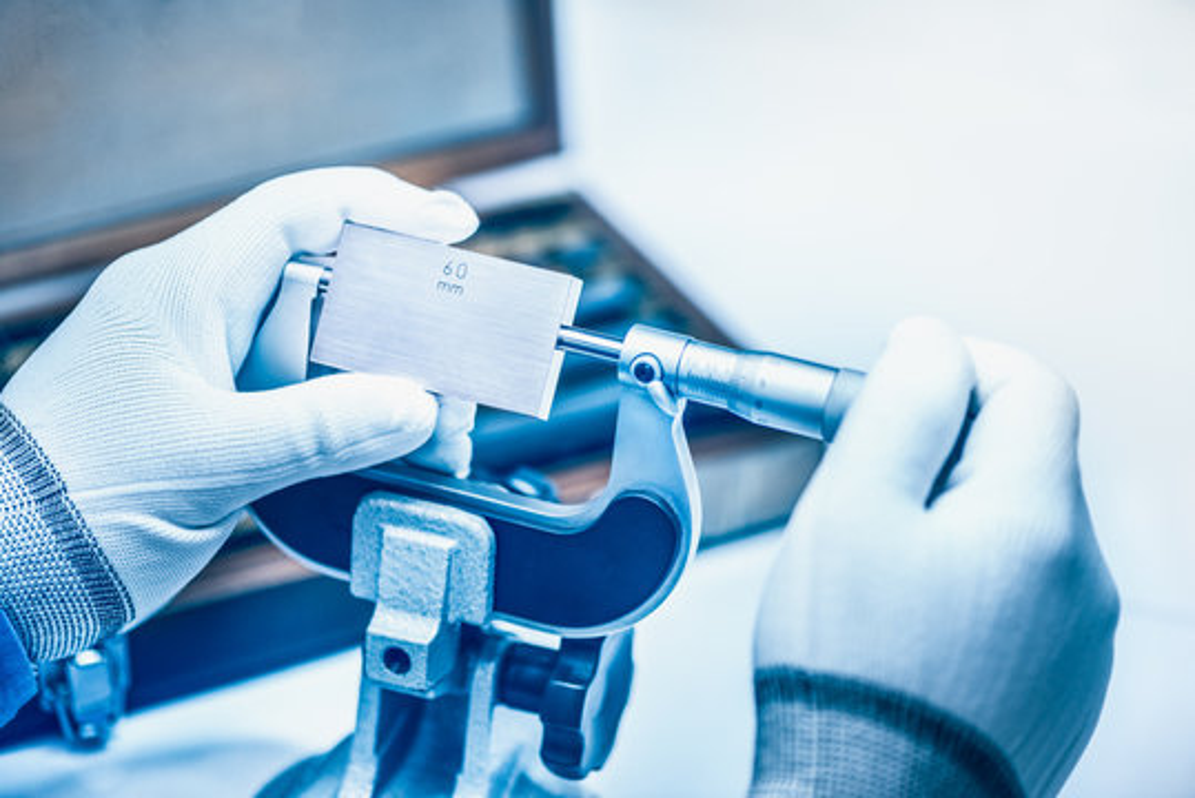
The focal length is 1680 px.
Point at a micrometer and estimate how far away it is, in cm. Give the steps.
Position in the image: (548, 533)
Edges: (256, 506), (836, 431)
Apparent size = √((836 - 256)² + (506 - 431)²) = 585 px
Actual size ≈ 15.5 cm
Depth = focal length × actual size / apparent size = 1680 × 15.5 / 585 = 44.5 cm
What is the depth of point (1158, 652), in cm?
54.3
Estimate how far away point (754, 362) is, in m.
0.422
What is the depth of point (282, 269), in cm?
47.4
